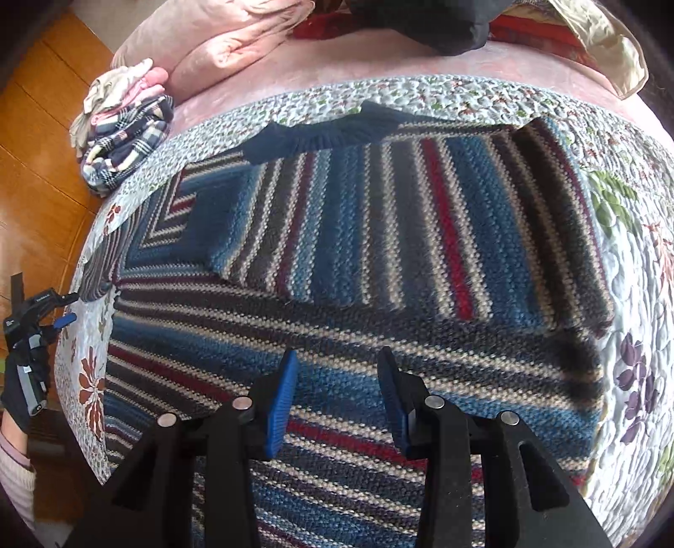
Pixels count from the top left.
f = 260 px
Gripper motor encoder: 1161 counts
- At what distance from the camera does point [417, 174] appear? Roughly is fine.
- 0.18 m
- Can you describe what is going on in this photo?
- A knitted sweater lies on a bed with a patterned quilt, with one sleeve folded across its front. Two black gripper jaws with blue tips reach in from the bottom, and another gripper held by a person is at the left edge. Pink bedding and a small pile of folded cloth are in the background.
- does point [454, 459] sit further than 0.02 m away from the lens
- Yes
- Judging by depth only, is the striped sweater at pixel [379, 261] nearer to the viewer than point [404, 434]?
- No
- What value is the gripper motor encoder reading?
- The gripper motor encoder reads 1161 counts.
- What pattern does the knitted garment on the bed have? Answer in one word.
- Stripes
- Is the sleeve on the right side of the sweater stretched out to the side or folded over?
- It is folded over across the front of the sweater.
